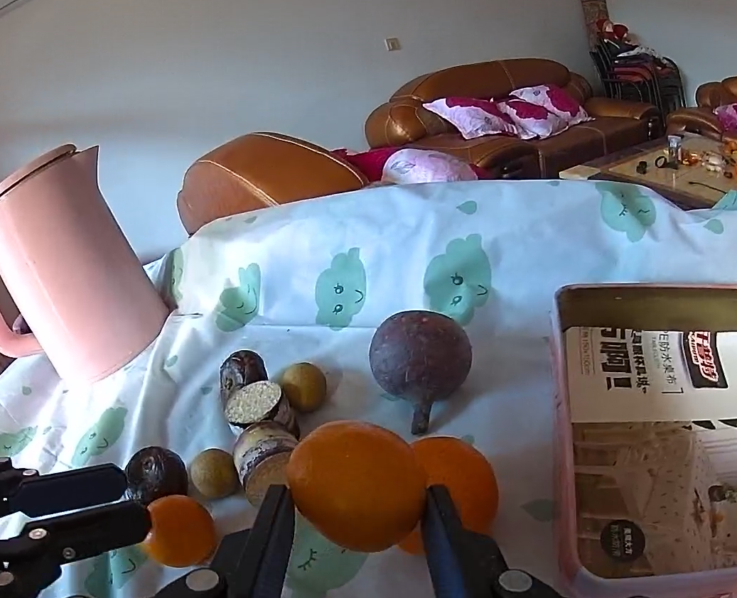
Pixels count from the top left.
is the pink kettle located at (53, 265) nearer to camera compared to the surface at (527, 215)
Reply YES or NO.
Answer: NO
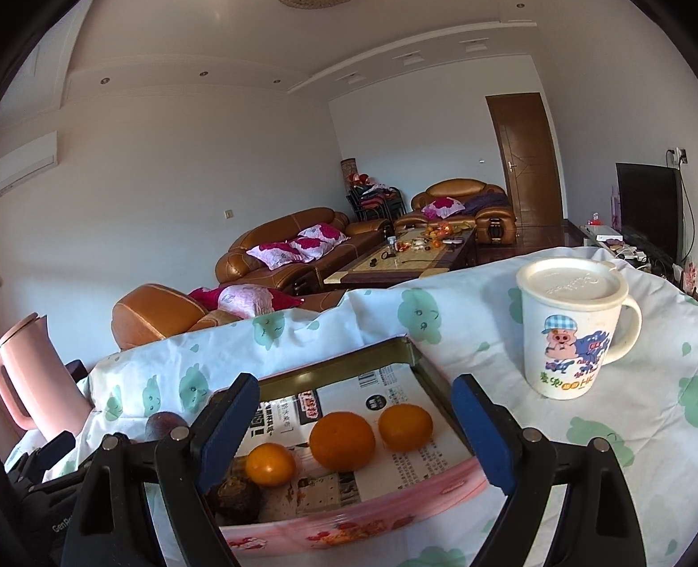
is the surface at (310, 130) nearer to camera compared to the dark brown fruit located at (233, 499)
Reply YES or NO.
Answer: NO
